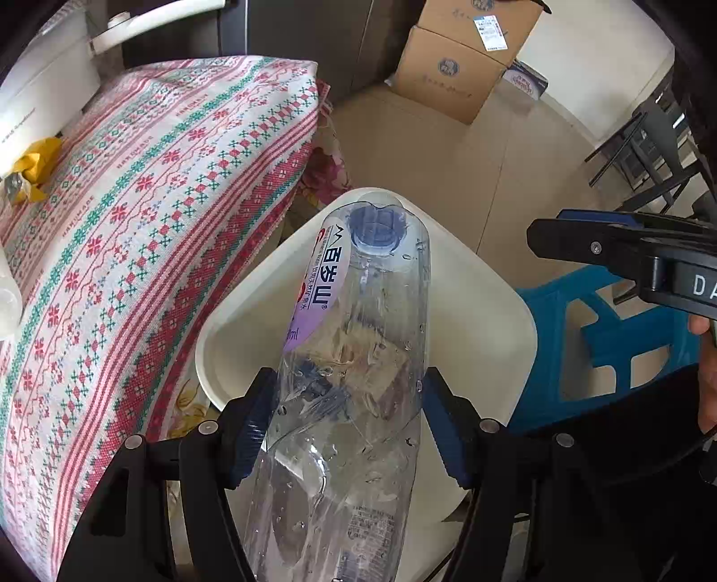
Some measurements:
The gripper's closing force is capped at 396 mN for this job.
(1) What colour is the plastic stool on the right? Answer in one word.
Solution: Blue
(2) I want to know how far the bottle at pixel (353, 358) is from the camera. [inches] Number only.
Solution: 3.6
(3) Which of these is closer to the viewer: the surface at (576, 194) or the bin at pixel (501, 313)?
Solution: bin at pixel (501, 313)
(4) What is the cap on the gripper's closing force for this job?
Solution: The closing force is capped at 396 mN.
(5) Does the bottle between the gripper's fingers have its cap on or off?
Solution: cap on
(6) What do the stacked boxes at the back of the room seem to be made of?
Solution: brown cardboard
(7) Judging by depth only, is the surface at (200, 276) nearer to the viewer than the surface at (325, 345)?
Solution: no
